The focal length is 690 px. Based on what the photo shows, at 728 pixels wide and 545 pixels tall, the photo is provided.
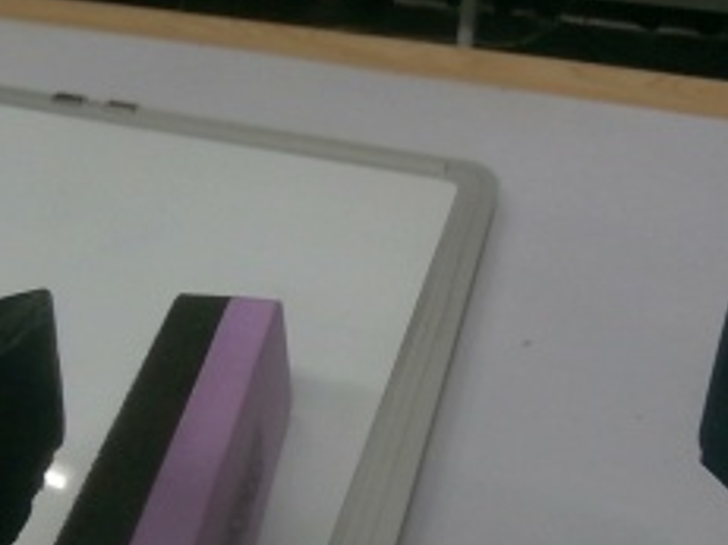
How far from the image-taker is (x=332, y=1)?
1852 mm

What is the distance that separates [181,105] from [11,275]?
0.526 ft

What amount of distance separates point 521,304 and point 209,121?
18.8cm

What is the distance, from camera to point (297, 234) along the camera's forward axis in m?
0.285

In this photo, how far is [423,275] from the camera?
0.880 feet

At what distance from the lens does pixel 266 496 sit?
0.622ft

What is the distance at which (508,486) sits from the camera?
0.208 m

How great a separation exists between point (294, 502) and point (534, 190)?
195 mm

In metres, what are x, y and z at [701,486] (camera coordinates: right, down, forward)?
(0.100, 0.064, 0.211)

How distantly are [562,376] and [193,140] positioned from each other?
209mm

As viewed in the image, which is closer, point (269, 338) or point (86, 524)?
point (86, 524)

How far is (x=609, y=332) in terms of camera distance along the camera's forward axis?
0.259 meters

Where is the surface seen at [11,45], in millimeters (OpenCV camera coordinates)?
(-240, -154, 449)

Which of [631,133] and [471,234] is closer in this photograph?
[471,234]

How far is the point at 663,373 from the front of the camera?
24.5 centimetres

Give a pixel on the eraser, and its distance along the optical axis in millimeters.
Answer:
(187, 486), 136 millimeters

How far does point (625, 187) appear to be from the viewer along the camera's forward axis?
0.330m

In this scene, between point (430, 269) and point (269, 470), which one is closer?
point (269, 470)
